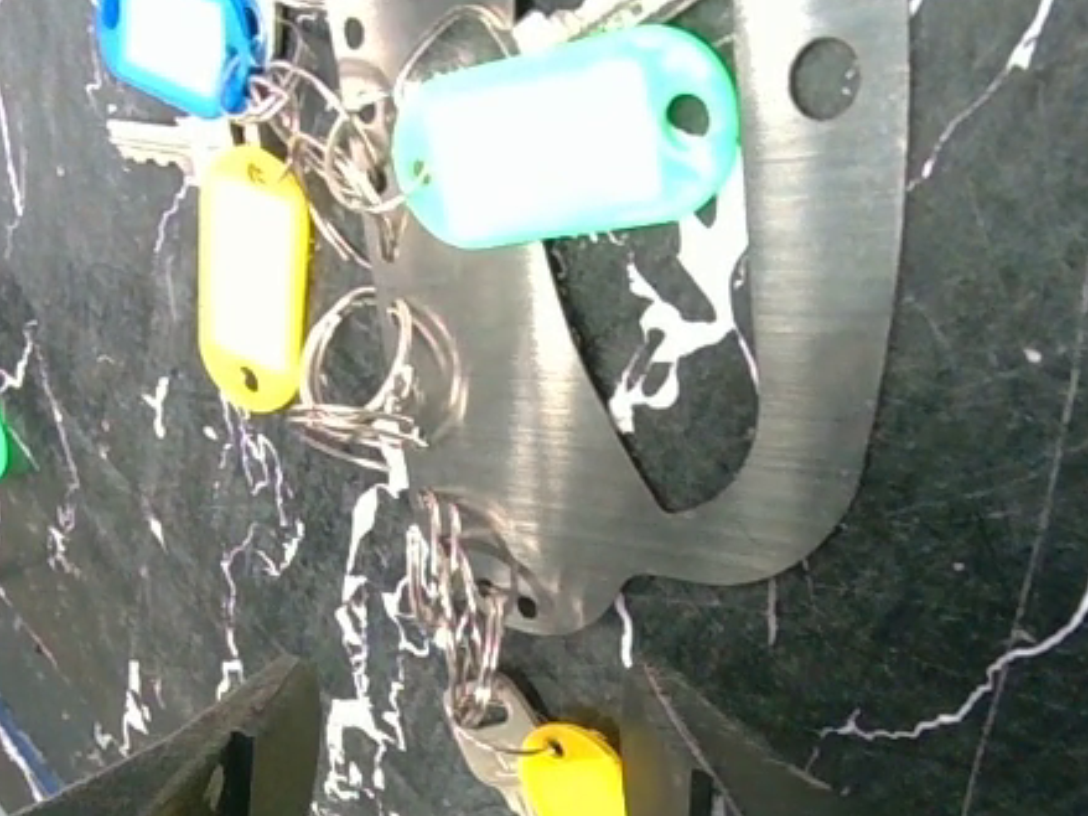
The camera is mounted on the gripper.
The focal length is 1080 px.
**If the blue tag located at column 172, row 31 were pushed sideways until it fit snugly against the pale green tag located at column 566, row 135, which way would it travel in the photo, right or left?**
right

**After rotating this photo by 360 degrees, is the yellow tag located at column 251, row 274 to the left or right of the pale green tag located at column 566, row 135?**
left

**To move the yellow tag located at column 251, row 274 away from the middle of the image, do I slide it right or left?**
left

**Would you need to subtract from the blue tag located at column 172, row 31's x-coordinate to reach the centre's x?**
no

